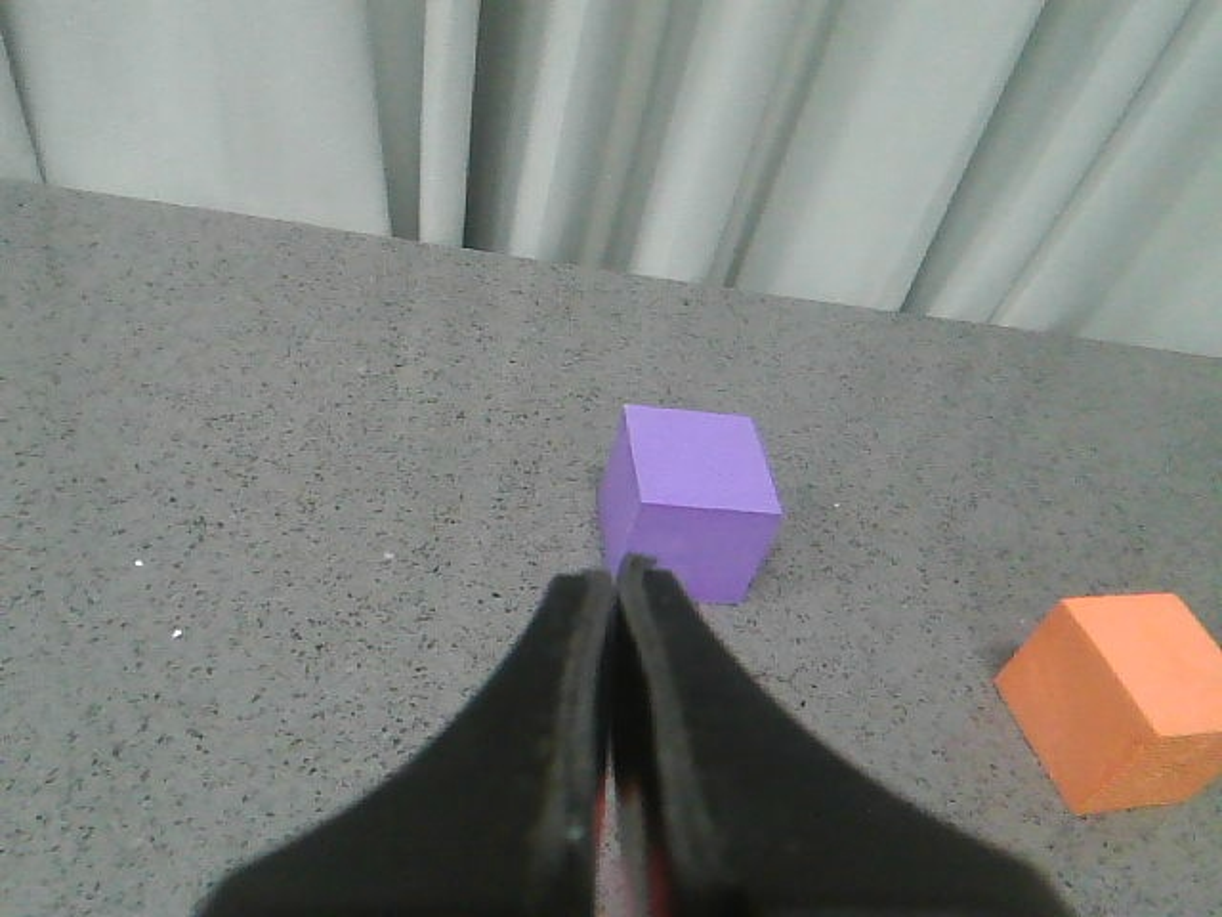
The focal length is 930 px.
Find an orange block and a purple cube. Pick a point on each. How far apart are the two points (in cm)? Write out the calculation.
Orange block: pixel (1114, 686), depth ≈ 35.3 cm
Purple cube: pixel (690, 501), depth ≈ 37.6 cm
Gap across the image ≈ 17.0 cm
Depth gap = 37.6 − 35.3 = 2.3 cm
Straight-line distance = √(gap across the image² + depth gap²) = √(17.0² + 2.3²) = 17.2 cm
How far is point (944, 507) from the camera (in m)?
0.50
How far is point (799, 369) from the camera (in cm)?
57.4
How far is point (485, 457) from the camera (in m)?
0.46
